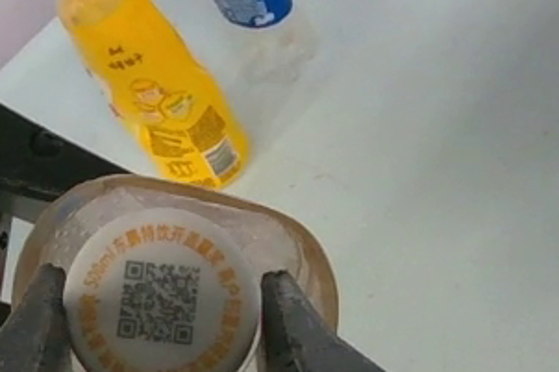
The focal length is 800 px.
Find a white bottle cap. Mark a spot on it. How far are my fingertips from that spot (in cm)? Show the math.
Where the fingertips would meet: at (172, 289), depth ≈ 14.9 cm
White bottle cap: at (161, 276), depth ≈ 12.0 cm
Ahead = object depth - fingertip depth = 12.0 - 14.9 = -2.9 cm
Right of the fingertips ≈ -0.1 cm
Down from the fingertips ≈ -0.5 cm
Straight-line distance = √(ahead² + right² + down²) = √((-2.9)² + (-0.1)² + (-0.5)²) = 2.9 cm
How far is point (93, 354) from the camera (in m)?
0.119
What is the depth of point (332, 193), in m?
0.524
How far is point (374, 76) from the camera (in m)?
0.566
